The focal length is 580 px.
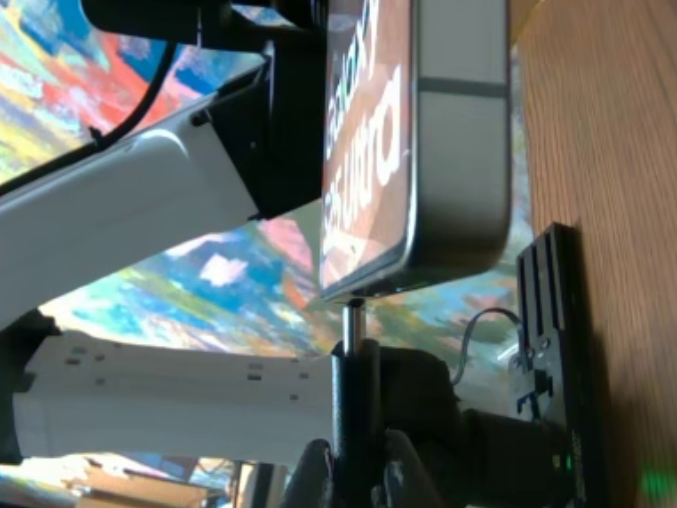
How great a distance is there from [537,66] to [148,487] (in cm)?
325.3

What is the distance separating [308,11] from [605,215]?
0.311m

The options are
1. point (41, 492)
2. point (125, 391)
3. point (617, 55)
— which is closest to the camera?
point (125, 391)

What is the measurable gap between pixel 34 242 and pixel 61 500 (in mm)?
4256

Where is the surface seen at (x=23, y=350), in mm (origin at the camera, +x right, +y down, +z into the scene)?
(-171, 53, 312)

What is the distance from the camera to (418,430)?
334 mm

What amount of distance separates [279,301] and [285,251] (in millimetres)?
190

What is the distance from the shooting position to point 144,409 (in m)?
0.310

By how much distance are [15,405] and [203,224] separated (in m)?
0.146

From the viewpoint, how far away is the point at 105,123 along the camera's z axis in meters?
0.974

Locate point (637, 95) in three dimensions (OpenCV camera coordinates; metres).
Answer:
(0.233, -0.124, 0.450)

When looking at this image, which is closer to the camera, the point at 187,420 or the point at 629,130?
the point at 187,420

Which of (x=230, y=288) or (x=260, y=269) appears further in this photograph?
(x=230, y=288)

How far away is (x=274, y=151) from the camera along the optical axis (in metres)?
0.248

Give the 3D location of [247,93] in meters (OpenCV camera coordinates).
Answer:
(-0.038, -0.067, 0.243)

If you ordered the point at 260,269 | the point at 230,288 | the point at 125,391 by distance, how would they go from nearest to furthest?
the point at 125,391
the point at 260,269
the point at 230,288

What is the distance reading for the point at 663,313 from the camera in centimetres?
35.8

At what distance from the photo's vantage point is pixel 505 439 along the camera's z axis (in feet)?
1.184

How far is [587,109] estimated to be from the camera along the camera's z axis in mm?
517

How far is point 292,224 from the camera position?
3.746ft

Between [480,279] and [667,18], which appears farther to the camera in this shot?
[480,279]

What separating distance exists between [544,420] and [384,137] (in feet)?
1.285

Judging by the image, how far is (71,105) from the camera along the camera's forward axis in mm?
960
